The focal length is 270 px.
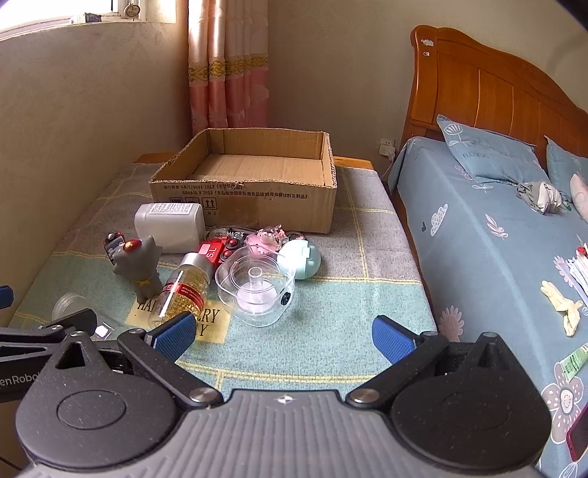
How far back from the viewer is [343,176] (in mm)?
526

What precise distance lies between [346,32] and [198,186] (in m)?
1.30

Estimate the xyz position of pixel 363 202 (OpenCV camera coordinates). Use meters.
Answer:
(0.139, -0.086, 0.459)

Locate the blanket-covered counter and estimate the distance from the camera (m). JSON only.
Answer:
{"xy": [331, 349], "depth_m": 0.258}

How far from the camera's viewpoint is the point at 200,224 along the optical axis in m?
0.33

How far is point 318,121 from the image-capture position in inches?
54.32

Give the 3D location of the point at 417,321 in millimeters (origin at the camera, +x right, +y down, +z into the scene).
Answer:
(154, 80, 282)

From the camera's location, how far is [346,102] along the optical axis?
1287mm

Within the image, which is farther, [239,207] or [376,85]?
[376,85]

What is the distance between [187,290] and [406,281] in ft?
0.86

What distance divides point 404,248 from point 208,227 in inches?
11.19

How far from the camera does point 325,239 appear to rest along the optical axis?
0.38 m

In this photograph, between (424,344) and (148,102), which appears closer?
(424,344)

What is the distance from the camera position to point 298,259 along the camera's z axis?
318 mm

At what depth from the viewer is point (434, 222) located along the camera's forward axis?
2.886 feet

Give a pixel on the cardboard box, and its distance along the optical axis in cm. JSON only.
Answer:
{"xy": [243, 191], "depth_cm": 34.1}

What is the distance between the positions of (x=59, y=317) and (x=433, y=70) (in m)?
1.55

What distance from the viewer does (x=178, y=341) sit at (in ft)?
0.36

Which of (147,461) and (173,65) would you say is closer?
(147,461)
